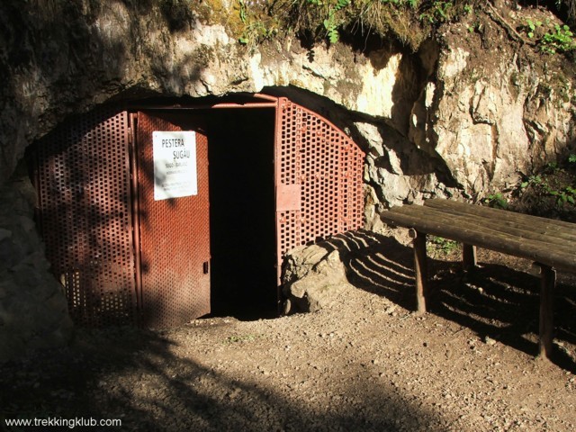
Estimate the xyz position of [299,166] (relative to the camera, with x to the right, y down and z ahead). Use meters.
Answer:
(0.13, -0.57, 7.57)

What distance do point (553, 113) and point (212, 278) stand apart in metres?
5.48

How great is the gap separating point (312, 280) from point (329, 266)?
0.25 meters

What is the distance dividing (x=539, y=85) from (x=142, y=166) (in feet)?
14.5

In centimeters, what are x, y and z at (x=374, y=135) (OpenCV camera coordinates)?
(102, -95, 765)

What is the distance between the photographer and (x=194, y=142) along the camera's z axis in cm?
765

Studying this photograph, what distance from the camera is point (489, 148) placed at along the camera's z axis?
7312mm

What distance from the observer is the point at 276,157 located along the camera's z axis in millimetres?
7406

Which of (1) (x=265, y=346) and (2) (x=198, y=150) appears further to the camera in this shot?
(2) (x=198, y=150)

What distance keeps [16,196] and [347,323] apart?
3.30 metres

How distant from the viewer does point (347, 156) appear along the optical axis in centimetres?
782

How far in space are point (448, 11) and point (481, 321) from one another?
3448 millimetres

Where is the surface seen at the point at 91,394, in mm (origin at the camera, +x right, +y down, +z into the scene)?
(-1394, 1267, 4605)

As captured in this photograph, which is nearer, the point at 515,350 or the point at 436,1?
the point at 515,350

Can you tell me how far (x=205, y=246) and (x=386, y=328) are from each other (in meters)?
3.08

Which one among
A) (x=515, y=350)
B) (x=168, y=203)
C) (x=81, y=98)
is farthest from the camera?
(x=168, y=203)

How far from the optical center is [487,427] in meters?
4.27

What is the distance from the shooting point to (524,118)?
7234 mm

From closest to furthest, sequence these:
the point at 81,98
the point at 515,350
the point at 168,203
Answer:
the point at 515,350, the point at 81,98, the point at 168,203

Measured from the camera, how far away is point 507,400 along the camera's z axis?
4.54m

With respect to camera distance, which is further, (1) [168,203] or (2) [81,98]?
(1) [168,203]

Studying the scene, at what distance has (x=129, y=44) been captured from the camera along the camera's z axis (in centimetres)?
609

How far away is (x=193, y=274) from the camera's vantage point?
26.2 ft
